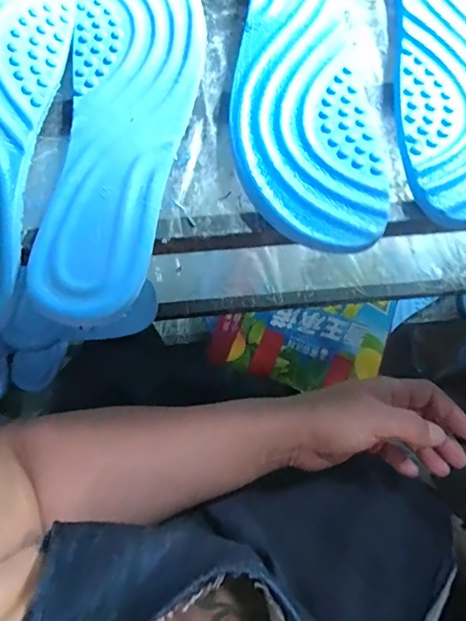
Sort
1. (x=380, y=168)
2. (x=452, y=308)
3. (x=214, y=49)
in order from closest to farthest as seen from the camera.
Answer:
(x=380, y=168) < (x=214, y=49) < (x=452, y=308)

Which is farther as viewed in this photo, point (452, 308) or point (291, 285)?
point (452, 308)

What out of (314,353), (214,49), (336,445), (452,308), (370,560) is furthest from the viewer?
(452,308)

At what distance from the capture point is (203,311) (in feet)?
1.462

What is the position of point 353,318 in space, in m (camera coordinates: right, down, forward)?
(0.141, 0.008, 0.517)

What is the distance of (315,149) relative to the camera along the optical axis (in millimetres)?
250

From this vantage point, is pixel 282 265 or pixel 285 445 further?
pixel 282 265

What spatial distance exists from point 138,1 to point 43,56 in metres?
0.071

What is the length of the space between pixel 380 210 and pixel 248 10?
0.161 meters

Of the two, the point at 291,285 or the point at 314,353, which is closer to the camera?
the point at 291,285

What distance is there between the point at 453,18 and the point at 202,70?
170 millimetres

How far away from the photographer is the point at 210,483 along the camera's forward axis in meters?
0.343

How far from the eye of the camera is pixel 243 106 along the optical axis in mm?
259

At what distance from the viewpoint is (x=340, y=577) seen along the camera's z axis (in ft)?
1.416

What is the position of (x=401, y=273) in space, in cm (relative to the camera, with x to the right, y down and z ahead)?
(16.9, -3.8, 43.9)

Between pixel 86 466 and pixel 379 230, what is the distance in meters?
0.251

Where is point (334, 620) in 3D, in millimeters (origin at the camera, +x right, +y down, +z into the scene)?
(89, 266, 418)

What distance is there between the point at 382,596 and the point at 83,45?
1.676ft

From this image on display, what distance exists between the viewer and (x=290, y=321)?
1.690 feet

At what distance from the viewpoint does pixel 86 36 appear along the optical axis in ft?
0.874

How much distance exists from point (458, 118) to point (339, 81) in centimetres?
7.5

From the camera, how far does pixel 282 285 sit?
449 millimetres

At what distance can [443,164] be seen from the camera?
0.243 m
